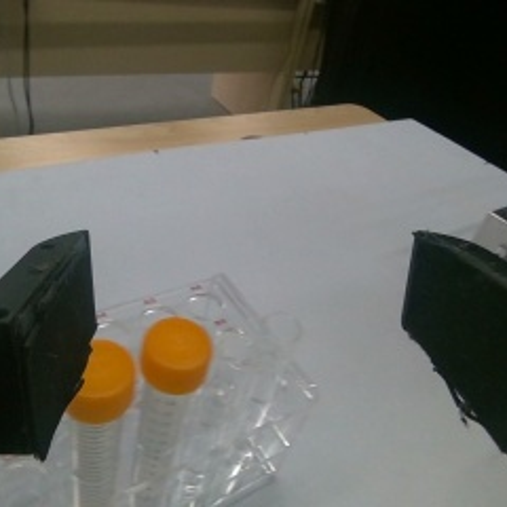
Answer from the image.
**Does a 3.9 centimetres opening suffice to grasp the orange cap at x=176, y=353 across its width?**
Yes.

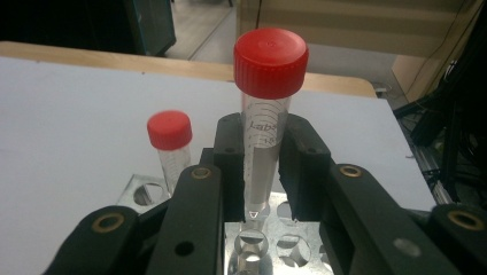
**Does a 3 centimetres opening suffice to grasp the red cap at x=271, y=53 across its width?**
Yes.

